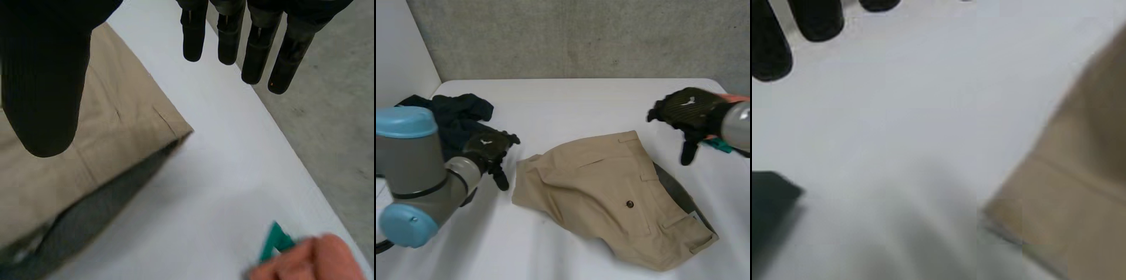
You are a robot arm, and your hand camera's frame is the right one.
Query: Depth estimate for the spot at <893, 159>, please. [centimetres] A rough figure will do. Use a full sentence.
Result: The spot at <893, 159> sits 31 centimetres from the camera.
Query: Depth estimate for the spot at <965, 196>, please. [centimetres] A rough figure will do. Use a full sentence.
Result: The spot at <965, 196> sits 26 centimetres from the camera.
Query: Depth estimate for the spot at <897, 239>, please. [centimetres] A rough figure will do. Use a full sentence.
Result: The spot at <897, 239> sits 25 centimetres from the camera.
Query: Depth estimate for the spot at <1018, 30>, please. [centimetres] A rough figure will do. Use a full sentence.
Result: The spot at <1018, 30> sits 41 centimetres from the camera.
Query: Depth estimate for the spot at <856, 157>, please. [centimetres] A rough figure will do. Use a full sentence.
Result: The spot at <856, 157> sits 33 centimetres from the camera.
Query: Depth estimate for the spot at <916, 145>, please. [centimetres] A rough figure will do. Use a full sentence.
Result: The spot at <916, 145> sits 32 centimetres from the camera.
